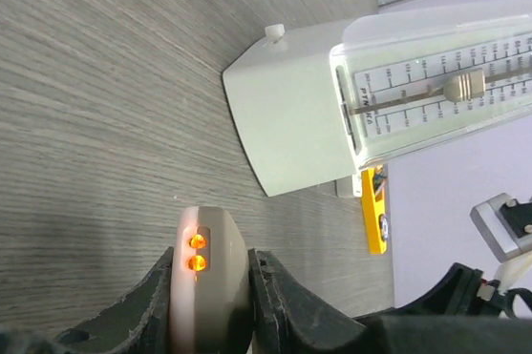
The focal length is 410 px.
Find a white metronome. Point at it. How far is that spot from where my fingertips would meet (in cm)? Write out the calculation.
Where the fingertips would meet: pixel (221, 262), depth ~ 14.9 cm
White metronome: pixel (355, 91), depth ~ 24.3 cm
Ahead = object depth - fingertip depth = 24.3 - 14.9 = 9.4 cm
Right of the fingertips ~ 7.7 cm
Down from the fingertips ~ -8.9 cm
Straight-line distance = sqrt(ahead**2 + right**2 + down**2) = sqrt(9.4**2 + 7.7**2 + (-8.9)**2) = 15.1 cm
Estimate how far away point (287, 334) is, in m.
0.087
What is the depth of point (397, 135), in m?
0.253
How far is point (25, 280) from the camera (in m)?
0.134
